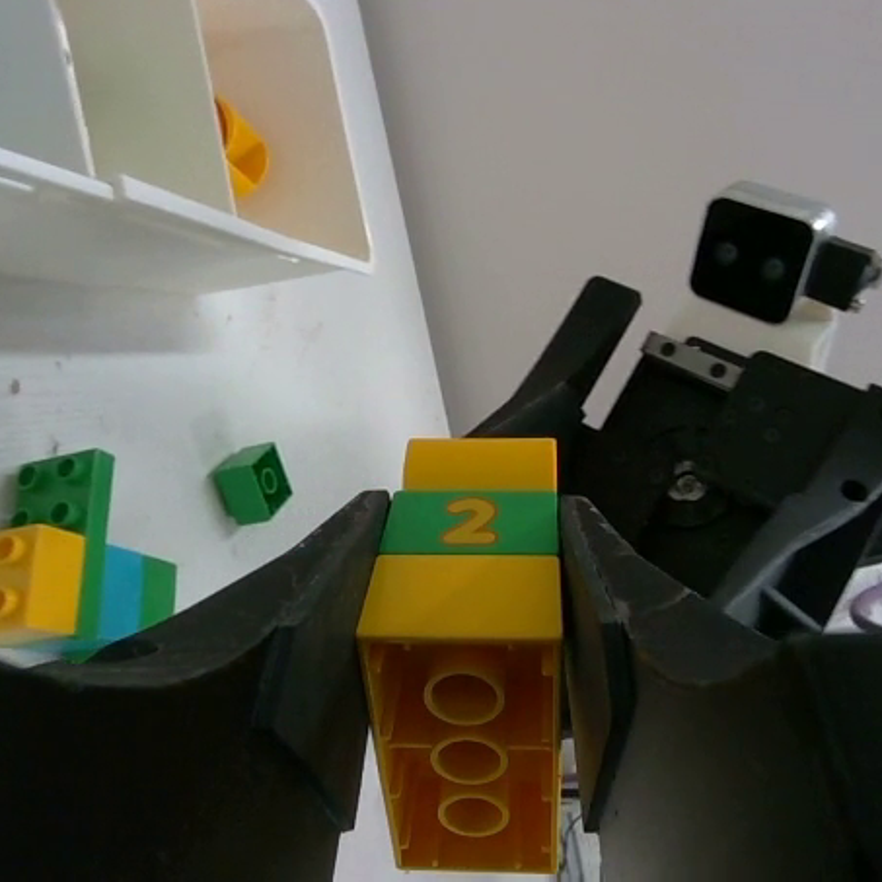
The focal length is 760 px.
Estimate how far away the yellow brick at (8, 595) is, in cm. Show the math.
True span ≈ 3.4 cm
Endpoints: (3, 643), (16, 528)
Apparent span = √((16 − 3)² + (643 − 528)²) = 116 px
Distance from the camera = focal length × true span / apparent span = 760 × 3.4 / 116 = 22.3 cm
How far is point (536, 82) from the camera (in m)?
0.816
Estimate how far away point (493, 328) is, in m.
0.849
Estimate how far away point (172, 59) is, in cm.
30.9
